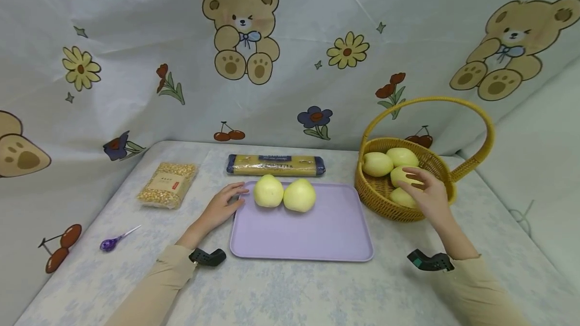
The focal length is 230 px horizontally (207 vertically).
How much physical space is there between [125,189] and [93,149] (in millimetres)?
149

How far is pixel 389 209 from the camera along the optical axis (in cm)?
52.0

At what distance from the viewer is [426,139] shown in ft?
2.435

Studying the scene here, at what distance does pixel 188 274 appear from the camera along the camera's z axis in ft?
1.328

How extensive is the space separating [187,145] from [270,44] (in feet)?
1.375

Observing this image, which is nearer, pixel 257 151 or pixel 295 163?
pixel 295 163

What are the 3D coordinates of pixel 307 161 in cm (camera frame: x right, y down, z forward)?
(4.9, -0.6, 64.6)

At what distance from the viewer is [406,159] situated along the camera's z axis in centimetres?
62.1

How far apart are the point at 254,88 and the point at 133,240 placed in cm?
48.5

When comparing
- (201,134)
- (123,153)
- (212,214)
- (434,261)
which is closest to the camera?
(434,261)

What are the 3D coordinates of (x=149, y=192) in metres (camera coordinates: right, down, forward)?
(-0.327, 0.076, 0.517)

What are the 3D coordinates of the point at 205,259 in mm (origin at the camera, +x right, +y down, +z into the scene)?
(-162, 202, 429)

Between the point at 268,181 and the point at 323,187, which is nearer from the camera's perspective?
the point at 268,181

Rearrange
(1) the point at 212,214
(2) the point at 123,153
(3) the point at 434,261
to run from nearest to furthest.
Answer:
1. (3) the point at 434,261
2. (1) the point at 212,214
3. (2) the point at 123,153

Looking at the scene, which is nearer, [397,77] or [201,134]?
[397,77]

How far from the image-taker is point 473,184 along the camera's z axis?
0.655 m

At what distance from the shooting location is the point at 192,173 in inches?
23.24

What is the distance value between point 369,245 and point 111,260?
529 mm

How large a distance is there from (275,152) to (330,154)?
17.3cm

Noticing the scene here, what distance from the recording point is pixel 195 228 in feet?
1.529

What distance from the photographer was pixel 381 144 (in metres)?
0.666

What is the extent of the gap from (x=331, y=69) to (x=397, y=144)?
1.050ft

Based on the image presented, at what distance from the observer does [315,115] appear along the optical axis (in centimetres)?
64.4
